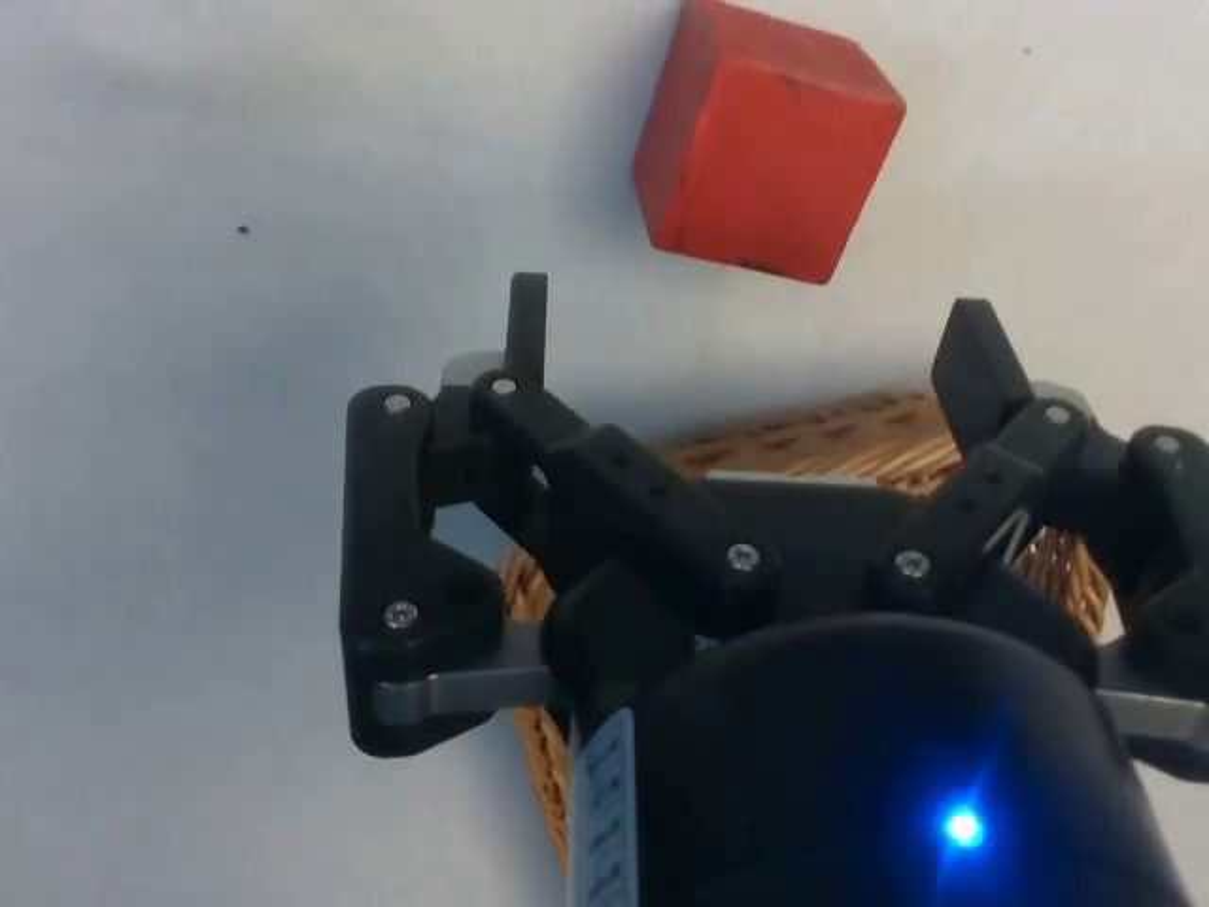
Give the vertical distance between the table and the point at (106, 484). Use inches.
It's 0.0 in up.
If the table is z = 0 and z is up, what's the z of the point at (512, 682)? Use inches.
Its height is 8.2 in.
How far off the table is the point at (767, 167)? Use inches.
It's 2.0 in up.
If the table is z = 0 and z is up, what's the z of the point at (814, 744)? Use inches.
Its height is 9.4 in.
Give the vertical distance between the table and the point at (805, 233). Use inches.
Its height is 2.0 in.
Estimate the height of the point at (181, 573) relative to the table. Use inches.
Its height is 0.0 in.
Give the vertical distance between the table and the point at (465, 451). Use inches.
Its height is 6.5 in.
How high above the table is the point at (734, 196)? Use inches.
Its height is 2.0 in.
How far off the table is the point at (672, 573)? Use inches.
Its height is 8.0 in.
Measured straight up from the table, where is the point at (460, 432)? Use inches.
It's 6.3 in up.
